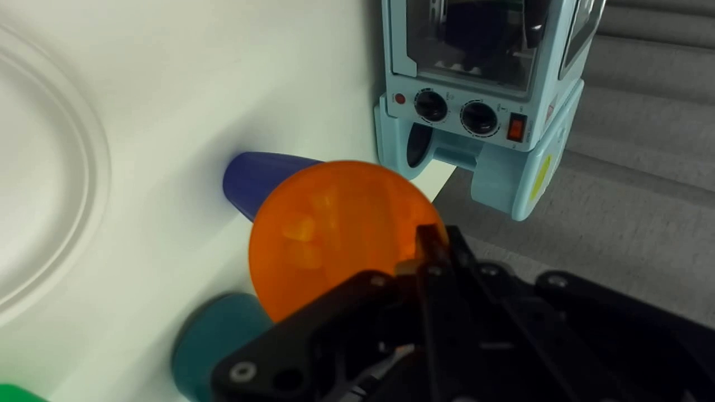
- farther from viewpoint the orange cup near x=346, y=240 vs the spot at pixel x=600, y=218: The spot at pixel x=600, y=218.
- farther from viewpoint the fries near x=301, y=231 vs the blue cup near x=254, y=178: The blue cup.
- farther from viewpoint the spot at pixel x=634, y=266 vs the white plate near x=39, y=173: The spot at pixel x=634, y=266.
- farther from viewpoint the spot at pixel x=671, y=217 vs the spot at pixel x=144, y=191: The spot at pixel x=671, y=217.
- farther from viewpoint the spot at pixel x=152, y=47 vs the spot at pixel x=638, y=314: The spot at pixel x=152, y=47.
